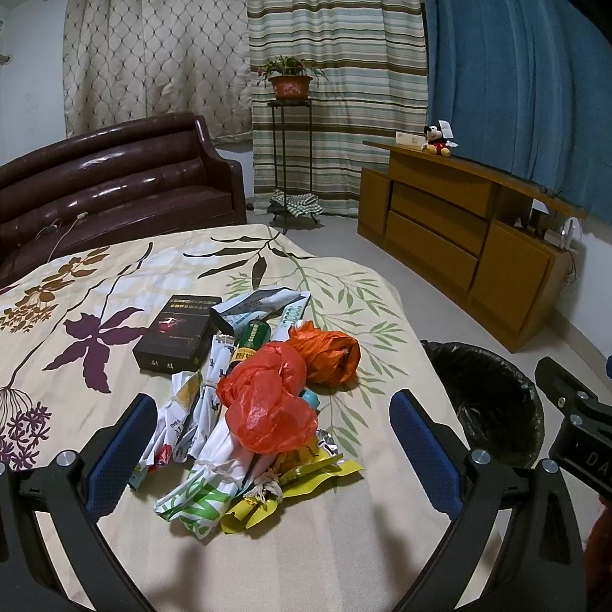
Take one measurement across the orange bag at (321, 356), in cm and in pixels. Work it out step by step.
Actual size: about 4.2 cm
Opposite edges: (312, 383), (330, 330)
Apparent size = sqrt((330 - 312)^2 + (383 - 330)^2) = 56 px
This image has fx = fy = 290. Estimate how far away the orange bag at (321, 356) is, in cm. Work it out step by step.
Depth = focal length * actual size / apparent size = 290 * 4.2 / 56 = 21.8 cm
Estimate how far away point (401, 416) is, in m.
0.10
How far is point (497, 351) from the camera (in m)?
0.98
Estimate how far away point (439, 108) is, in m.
1.27
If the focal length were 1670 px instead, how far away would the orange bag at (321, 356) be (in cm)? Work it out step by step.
Depth = focal length * actual size / apparent size = 1670 * 4.2 / 56 = 125.2 cm
